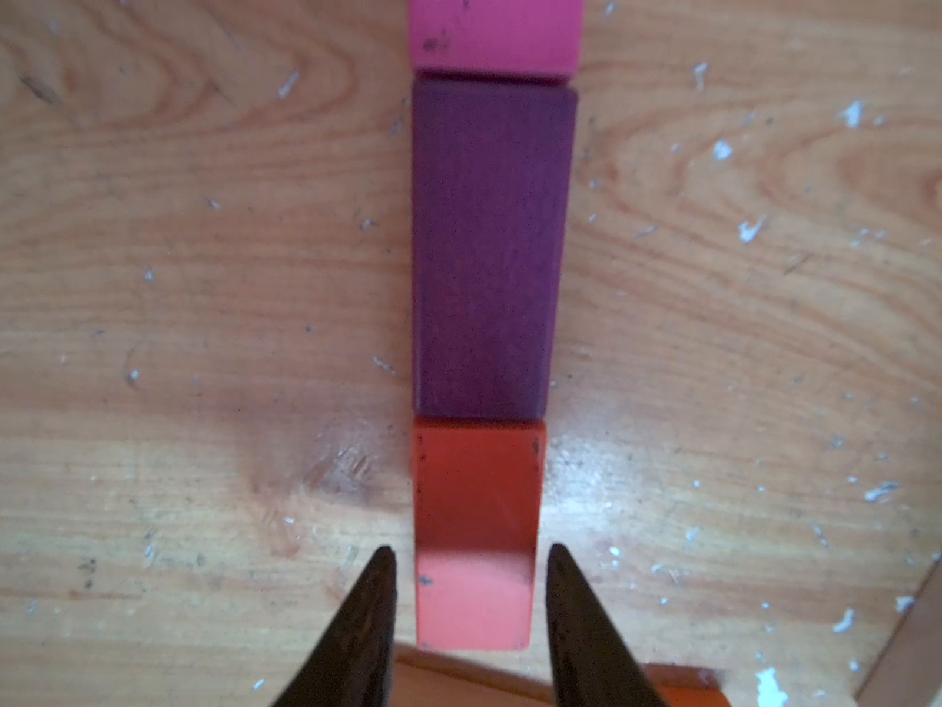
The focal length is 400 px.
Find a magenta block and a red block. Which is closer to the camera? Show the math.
Magenta block: pixel (496, 32), depth ≈ 6.5 cm
Red block: pixel (473, 534), depth ≈ 8.8 cm
Compare the depths: 6.5 < 8.8
Closer: magenta block
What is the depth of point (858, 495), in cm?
10.9
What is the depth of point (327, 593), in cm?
11.6
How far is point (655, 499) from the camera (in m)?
0.11
